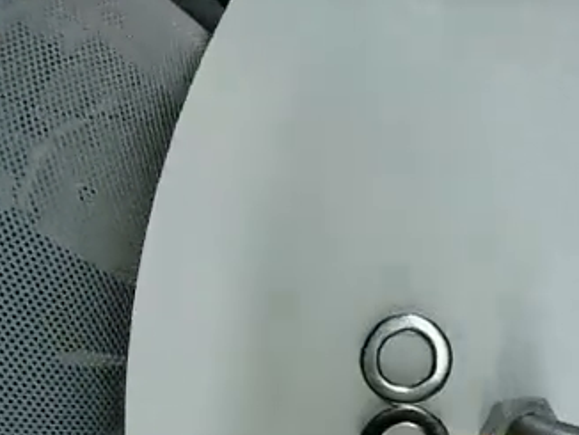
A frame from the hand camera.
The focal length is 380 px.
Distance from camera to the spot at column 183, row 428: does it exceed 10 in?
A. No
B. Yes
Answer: A
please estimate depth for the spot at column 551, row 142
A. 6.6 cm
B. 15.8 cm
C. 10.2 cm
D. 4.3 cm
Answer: B
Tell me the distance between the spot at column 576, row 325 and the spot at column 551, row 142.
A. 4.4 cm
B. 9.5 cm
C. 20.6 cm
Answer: B
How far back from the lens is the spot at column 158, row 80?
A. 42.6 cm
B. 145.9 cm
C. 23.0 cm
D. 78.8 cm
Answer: C
